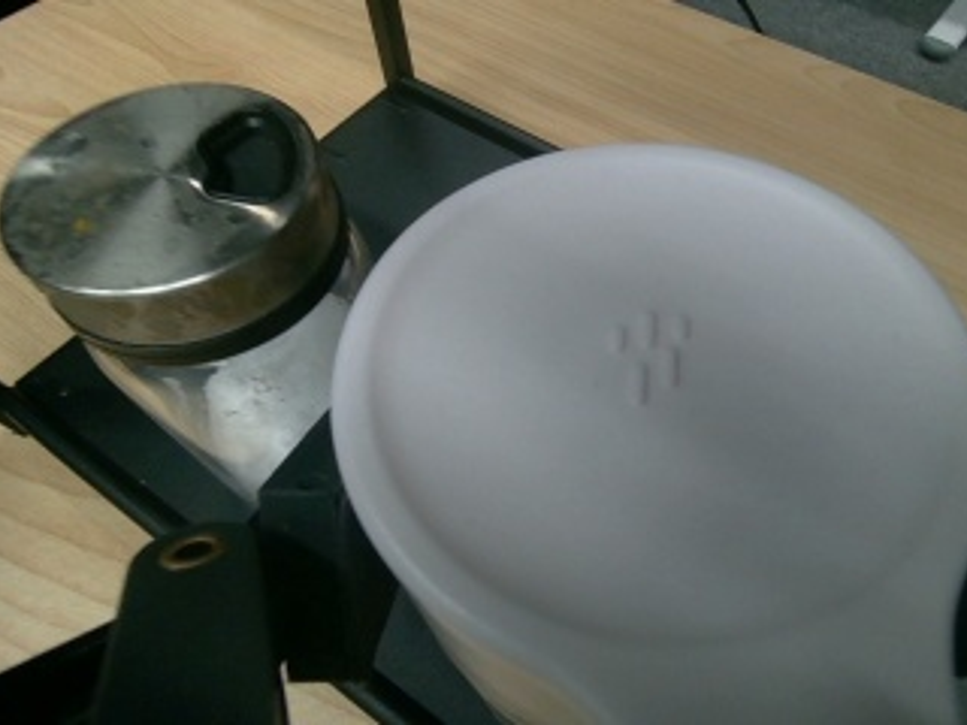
(1) Taking x to grow rightward, would the offset dx = x_centre - x_object for the metal lid seen at x=167, y=215 be positive or negative?
Solution: positive
(2) Working up from the photo's lower edge, would the metal lid seen at x=167, y=215 be met later than the round white lid seen at x=663, y=403?
Solution: yes
(3) Using the usual image convention with the origin at the top-left corner, which has a smaller row index: the round white lid seen at x=663, y=403 or the metal lid seen at x=167, y=215?
Solution: the metal lid
(4) With +z pointing forward from the camera, does the metal lid seen at x=167, y=215 have the lesser z coordinate compared with the round white lid seen at x=663, y=403?
Solution: no
(5) If the camera were focused on the round white lid seen at x=663, y=403, would switching to the metal lid seen at x=167, y=215 mean focusing farther away?
Solution: yes
(6) In a mirror-image copy of this picture, where would the round white lid seen at x=663, y=403 be relative to the metal lid seen at x=167, y=215: right or left?
Solution: left
